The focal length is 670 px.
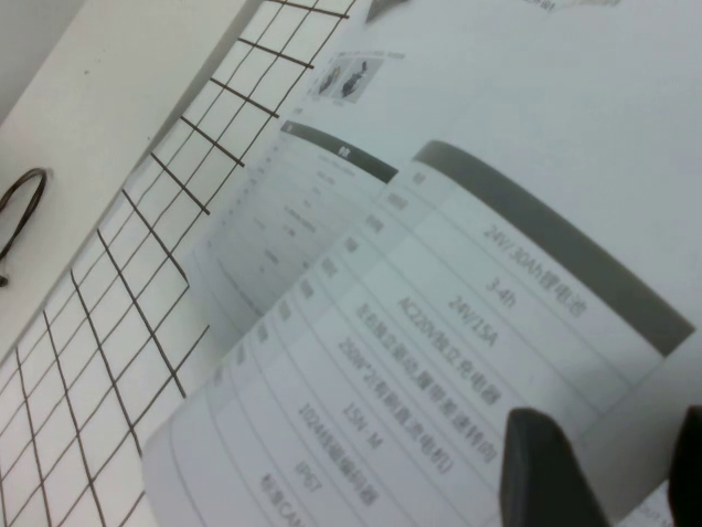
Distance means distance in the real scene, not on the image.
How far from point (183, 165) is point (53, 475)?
0.860 feet

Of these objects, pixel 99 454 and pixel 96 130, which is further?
pixel 96 130

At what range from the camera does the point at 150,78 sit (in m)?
0.707

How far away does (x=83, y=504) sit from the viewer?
0.418 metres

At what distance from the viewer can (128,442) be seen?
1.365ft

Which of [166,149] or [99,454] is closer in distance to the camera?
[99,454]

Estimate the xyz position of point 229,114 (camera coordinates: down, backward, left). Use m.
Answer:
(-0.124, -0.560, 0.101)

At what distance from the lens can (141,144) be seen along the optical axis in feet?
2.083

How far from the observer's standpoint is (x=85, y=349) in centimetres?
52.5

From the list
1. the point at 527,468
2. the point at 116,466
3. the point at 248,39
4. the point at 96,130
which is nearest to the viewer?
the point at 527,468

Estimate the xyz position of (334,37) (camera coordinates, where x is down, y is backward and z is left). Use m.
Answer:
(-0.166, -0.496, 0.012)

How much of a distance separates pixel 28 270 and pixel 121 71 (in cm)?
25.5

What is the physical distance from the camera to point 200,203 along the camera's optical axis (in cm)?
51.4

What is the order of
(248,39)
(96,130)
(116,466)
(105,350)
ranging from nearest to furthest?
1. (116,466)
2. (105,350)
3. (248,39)
4. (96,130)

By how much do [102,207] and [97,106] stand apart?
0.206 meters

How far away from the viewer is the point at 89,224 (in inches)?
24.85

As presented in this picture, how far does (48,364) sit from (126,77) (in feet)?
1.161

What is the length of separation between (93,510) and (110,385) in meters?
0.091

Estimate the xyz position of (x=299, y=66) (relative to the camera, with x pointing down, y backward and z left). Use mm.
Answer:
(-149, -512, 39)

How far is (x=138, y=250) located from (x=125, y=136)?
18.1 centimetres

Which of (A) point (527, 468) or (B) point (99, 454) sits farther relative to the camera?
(B) point (99, 454)

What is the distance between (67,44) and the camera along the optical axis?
1008 millimetres

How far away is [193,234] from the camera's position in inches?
19.49
